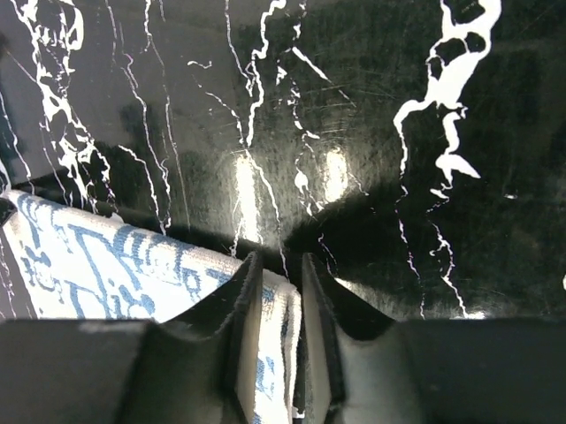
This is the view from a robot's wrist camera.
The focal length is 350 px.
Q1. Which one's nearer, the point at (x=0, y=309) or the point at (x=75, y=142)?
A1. point at (x=75, y=142)

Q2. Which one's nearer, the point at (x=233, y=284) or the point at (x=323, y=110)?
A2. point at (x=233, y=284)

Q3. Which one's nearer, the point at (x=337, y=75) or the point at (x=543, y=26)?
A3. point at (x=543, y=26)

